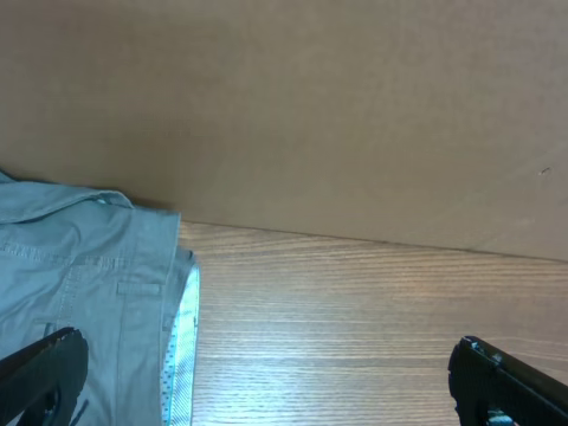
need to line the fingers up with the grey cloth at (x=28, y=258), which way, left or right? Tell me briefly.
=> Should be left.
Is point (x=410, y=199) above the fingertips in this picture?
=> Yes.
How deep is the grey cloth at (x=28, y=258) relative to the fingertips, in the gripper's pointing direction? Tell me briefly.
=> Looks like 9.1 in.
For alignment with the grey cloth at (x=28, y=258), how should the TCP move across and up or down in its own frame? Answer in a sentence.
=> Move the gripper 9.0 in to the left and 4.8 in down.
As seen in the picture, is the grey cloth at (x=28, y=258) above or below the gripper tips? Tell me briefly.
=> In the picture, the grey cloth at (x=28, y=258) is above the gripper tips.
